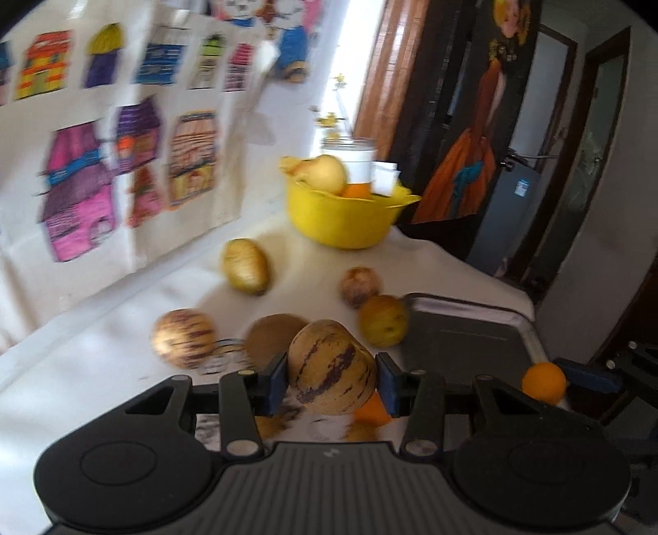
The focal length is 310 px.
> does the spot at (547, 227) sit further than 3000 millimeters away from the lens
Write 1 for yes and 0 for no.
0
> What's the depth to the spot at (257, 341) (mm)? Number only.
230
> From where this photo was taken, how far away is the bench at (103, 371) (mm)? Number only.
196
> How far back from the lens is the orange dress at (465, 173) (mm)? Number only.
943
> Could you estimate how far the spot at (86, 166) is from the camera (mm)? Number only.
168
